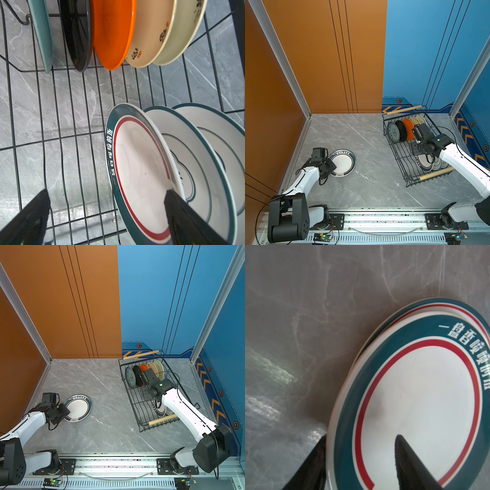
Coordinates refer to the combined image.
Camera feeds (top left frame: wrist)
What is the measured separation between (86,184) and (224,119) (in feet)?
0.77

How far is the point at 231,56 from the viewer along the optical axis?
376 millimetres

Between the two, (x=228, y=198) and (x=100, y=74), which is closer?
(x=228, y=198)

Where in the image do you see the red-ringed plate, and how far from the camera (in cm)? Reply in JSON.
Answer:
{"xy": [138, 169], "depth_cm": 19.9}

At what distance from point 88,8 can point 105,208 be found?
0.30 m

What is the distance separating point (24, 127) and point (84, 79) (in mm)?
140

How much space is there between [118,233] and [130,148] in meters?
0.17

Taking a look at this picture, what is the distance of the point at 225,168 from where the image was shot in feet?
0.60

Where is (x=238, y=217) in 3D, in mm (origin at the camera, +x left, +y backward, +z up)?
(-132, -175, -102)

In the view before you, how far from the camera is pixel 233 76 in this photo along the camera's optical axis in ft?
1.22

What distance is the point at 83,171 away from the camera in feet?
0.85

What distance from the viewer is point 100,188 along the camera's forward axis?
26.6 centimetres

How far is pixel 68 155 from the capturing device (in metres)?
0.25

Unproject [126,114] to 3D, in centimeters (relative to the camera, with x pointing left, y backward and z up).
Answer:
(-0.4, -18.4, 1.0)

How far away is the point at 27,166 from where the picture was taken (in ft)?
0.77

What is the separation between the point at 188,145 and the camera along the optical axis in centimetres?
16.5

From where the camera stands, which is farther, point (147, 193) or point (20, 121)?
point (20, 121)

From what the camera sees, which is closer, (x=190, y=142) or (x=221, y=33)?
(x=190, y=142)
